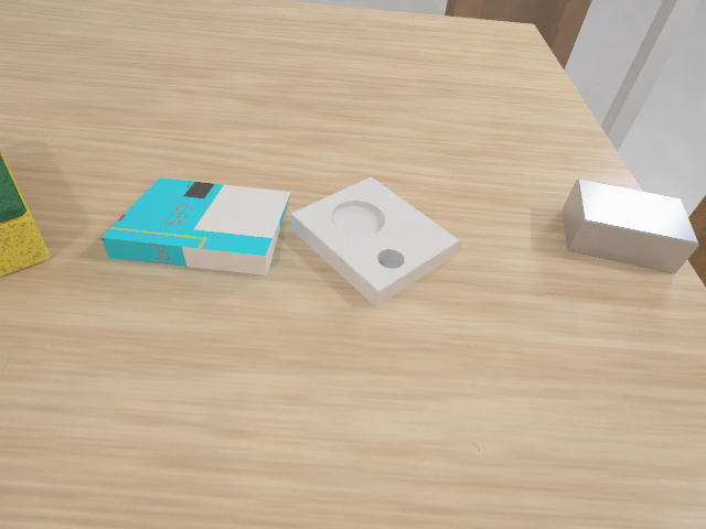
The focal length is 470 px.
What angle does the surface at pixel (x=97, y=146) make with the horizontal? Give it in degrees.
0

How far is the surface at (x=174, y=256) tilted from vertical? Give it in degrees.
0

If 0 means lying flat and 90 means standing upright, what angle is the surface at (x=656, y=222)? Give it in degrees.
0

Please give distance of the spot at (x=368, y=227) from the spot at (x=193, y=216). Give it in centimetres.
9

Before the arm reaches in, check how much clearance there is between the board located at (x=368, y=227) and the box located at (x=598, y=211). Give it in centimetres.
6

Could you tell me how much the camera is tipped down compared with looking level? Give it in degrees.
46

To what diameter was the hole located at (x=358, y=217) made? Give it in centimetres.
3

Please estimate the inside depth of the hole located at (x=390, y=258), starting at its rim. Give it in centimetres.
1

